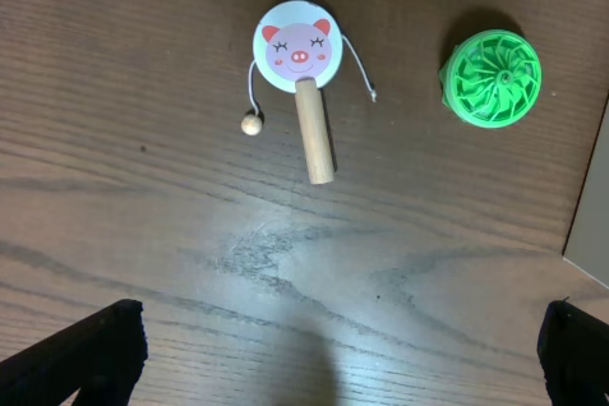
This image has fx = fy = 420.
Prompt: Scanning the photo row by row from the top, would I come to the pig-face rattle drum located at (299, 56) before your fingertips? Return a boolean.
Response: True.

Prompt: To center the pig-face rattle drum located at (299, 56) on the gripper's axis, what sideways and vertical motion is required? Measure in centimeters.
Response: It's 2.0 cm to the left and 3.1 cm up in the gripper's frame.

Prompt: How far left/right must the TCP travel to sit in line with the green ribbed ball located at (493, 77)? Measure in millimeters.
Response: Approximately 83 mm to the right.

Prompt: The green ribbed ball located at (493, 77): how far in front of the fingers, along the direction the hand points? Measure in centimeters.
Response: Approx. 14.7 cm.

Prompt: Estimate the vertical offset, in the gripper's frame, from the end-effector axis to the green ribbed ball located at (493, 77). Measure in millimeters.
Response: In the gripper frame, the vertical correction needed to align with the green ribbed ball located at (493, 77) is 24 mm up.

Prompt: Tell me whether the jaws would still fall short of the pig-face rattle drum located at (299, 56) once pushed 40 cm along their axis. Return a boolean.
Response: False

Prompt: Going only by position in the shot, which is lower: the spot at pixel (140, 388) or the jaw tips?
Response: In the shot, the spot at pixel (140, 388) appears lower than the jaw tips.

